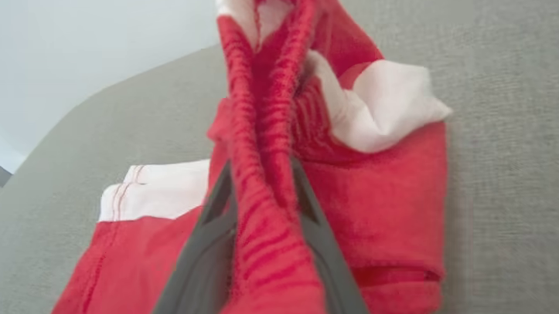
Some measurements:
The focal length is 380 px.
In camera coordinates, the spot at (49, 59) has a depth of seventy-three centimetres.
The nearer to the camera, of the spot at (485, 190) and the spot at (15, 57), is the spot at (485, 190).
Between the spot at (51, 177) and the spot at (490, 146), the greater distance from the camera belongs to the spot at (51, 177).
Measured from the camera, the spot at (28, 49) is seventy-two centimetres away.
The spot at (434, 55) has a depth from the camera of twenty-two centimetres.
